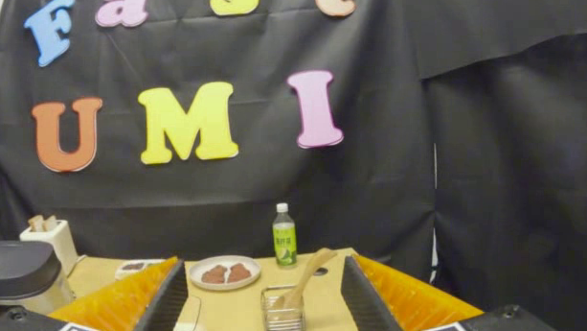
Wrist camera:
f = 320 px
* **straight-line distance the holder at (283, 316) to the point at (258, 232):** 59.5 centimetres
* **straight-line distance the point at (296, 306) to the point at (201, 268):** 43.1 centimetres
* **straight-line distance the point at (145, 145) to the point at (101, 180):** 22.9 centimetres
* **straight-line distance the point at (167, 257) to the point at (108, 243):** 23.2 centimetres
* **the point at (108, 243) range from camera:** 96.2 centimetres
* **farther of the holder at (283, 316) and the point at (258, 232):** the point at (258, 232)
